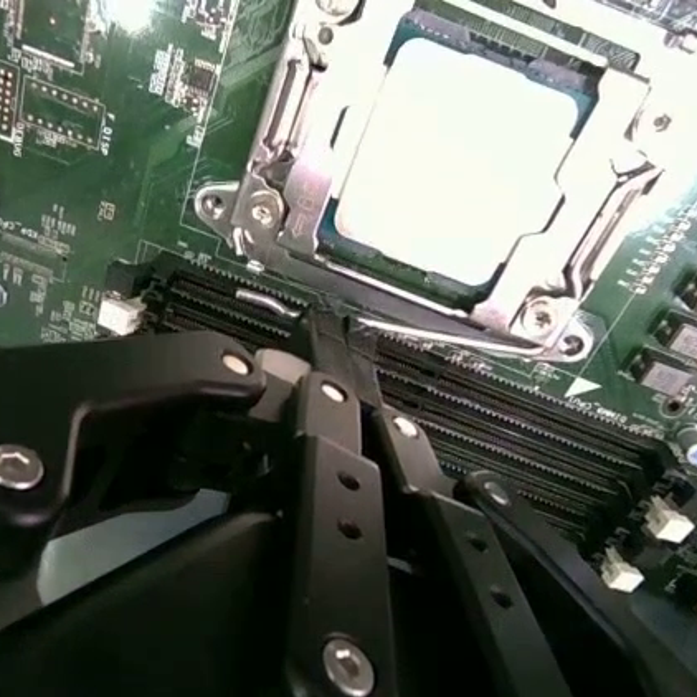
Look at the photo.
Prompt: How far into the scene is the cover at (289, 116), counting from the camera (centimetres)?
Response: Its depth is about 14.0 centimetres.

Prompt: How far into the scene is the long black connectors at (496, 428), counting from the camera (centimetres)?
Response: Its depth is about 17.3 centimetres.

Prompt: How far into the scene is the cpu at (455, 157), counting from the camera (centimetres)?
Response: Its depth is about 13.6 centimetres.

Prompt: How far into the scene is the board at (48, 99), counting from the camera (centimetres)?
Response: Its depth is about 15.2 centimetres.

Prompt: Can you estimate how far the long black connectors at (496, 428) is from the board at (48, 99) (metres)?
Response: It comes to 0.138 metres.

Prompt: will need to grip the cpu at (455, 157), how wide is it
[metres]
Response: The cpu at (455, 157): about 0.044 metres.

